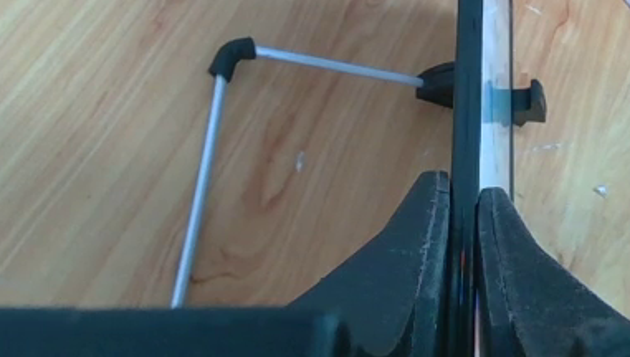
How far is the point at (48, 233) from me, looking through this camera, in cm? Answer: I'd estimate 30.9 cm.
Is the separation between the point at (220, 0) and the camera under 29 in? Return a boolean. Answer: true
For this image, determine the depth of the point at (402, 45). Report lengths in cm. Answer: Close to 37.9 cm.
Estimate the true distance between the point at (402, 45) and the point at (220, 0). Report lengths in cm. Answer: 9.5 cm or so.
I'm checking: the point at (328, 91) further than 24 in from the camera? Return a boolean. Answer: false
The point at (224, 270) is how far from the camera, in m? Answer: Its depth is about 0.321 m.
